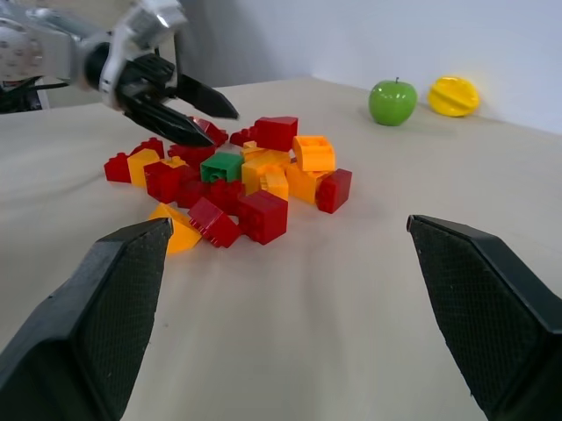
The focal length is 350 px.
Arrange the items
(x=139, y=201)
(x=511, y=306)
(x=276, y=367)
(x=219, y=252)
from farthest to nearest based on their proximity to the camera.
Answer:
(x=139, y=201)
(x=219, y=252)
(x=276, y=367)
(x=511, y=306)

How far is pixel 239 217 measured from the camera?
0.931 ft

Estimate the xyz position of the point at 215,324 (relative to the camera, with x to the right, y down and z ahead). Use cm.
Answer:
(-3.7, 6.9, 21.0)

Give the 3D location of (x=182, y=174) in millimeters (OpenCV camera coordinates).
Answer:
(-91, -33, 335)

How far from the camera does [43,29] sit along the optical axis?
0.29 meters

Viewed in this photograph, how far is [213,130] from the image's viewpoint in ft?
1.46

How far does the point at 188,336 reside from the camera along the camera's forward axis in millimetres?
201

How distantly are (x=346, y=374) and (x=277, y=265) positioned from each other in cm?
9.8

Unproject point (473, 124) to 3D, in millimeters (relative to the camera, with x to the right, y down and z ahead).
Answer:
(341, -148, 598)

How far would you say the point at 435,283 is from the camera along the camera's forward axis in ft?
0.29

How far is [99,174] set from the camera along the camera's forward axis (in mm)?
379

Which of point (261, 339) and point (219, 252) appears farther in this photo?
point (219, 252)

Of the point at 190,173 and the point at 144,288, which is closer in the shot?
the point at 144,288

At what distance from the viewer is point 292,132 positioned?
0.38 m

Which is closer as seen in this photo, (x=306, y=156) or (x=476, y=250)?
(x=476, y=250)

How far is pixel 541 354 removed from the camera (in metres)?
0.06

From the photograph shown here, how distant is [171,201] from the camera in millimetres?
331

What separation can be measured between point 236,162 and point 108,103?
0.414ft

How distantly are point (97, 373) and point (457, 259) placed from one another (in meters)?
0.08

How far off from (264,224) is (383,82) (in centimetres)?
41.4

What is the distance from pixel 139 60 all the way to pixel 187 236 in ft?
0.55

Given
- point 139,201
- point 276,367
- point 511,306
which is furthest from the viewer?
point 139,201
